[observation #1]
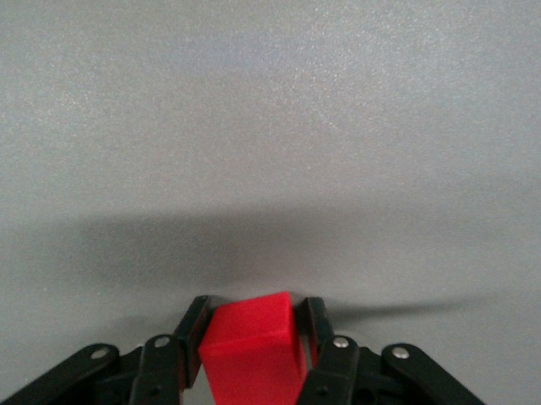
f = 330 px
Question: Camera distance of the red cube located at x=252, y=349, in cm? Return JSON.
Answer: {"estimate_cm": 11.6}

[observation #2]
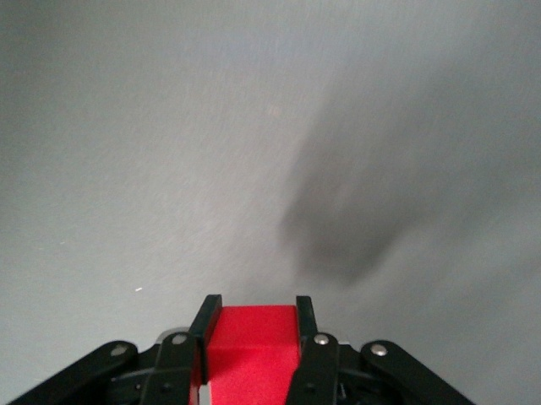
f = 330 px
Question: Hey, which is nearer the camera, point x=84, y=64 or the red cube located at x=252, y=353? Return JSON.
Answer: {"estimate": "red cube located at x=252, y=353"}

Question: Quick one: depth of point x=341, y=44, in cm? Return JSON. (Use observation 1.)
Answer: {"estimate_cm": 13.5}

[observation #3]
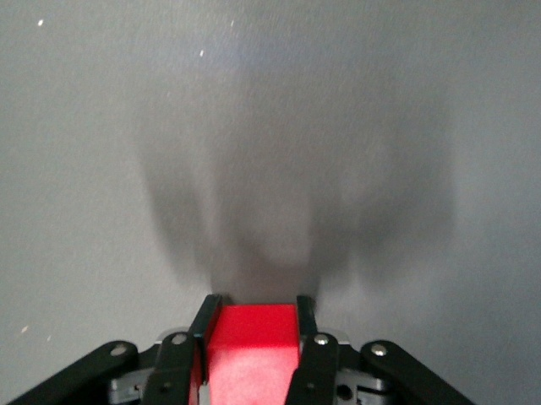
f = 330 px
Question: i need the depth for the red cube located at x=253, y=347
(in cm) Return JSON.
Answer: {"estimate_cm": 11.7}

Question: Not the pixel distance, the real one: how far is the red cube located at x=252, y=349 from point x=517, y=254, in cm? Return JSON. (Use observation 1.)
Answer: {"estimate_cm": 12.4}

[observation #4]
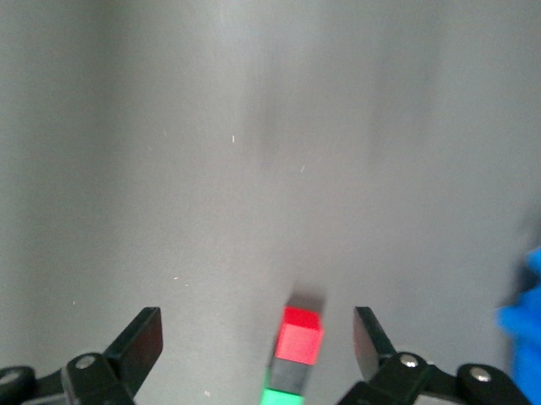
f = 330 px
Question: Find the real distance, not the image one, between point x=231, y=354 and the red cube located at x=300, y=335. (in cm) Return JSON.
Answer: {"estimate_cm": 8.5}

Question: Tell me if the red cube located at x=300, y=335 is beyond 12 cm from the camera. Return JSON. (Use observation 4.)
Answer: {"estimate": true}

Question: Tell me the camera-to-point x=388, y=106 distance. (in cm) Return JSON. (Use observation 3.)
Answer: {"estimate_cm": 14.0}

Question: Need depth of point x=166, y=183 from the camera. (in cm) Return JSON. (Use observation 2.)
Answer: {"estimate_cm": 20.1}

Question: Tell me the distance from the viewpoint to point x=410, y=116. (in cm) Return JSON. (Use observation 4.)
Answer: {"estimate_cm": 30.7}

